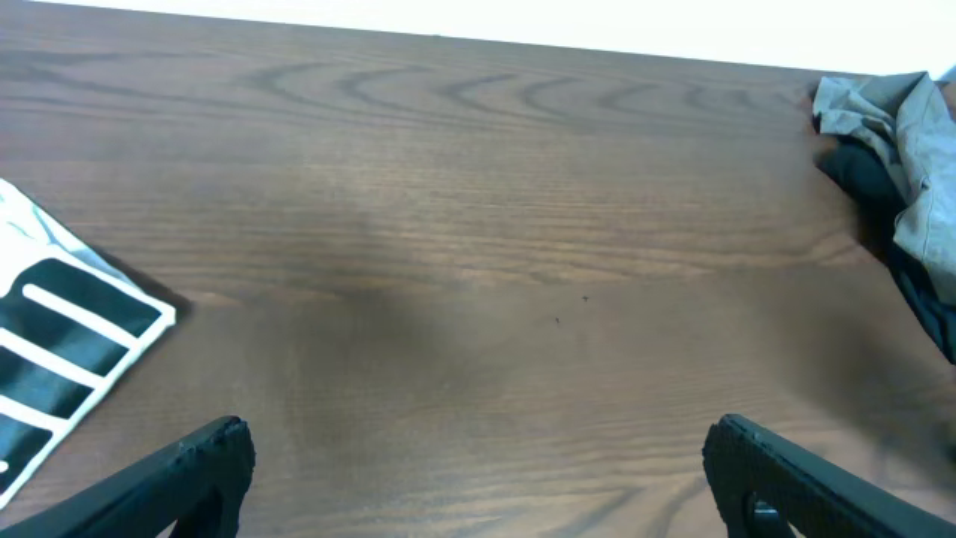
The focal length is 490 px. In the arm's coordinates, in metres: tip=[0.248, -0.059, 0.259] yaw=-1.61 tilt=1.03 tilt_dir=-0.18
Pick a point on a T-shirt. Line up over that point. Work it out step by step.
T-shirt: at (61, 336)
Going straight down, the gripper lands at: (381, 530)
Offset right in the picture ≈ -0.202 m
Offset up in the picture ≈ 0.091 m
Picture right, in the arm's axes = (cos(yaw), sin(yaw)) = (cos(-1.61), sin(-1.61)) = (-0.039, -0.999)
Picture up, in the arm's axes = (-sin(yaw), cos(yaw)) = (0.999, -0.039)
Move = offset right × picture right + offset up × picture up = -0.202 × (-0.039, -0.999) + 0.091 × (0.999, -0.039) = (0.099, 0.198) m
Goal = tip + move = (0.248, -0.059) + (0.099, 0.198) = (0.347, 0.139) m
Distance to move = √(0.099² + 0.198²) = 0.221 m
Already lined up (within 0.02 m)? 0.221 ≥ 0.02, so no
